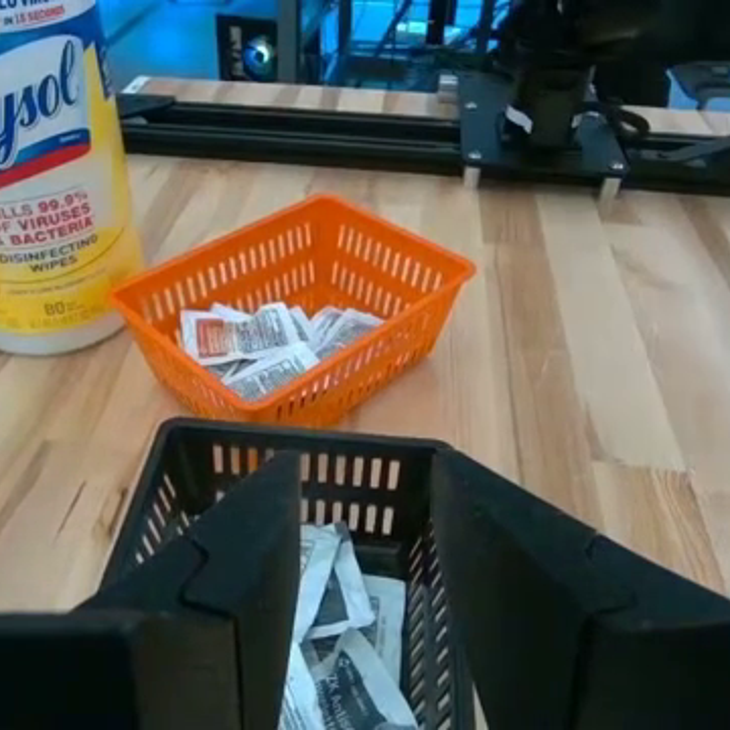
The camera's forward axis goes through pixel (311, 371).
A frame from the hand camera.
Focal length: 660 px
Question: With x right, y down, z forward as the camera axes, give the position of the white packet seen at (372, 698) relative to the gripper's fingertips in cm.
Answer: (1.1, 9.1, 11.1)

